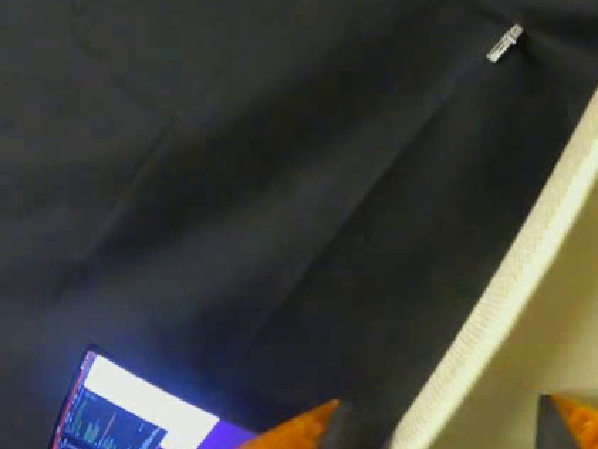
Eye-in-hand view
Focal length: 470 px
Question: Let me know whether the lit monitor at (134, 432) is farther from the camera than 30 centimeters.
Answer: Yes.

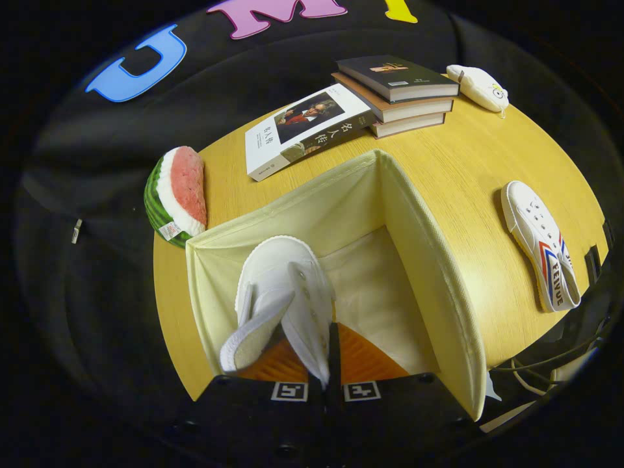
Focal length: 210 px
Question: Let me know whether the cream fabric storage box at (424, 259) is farther from the camera than 24 centimeters.
Answer: No.

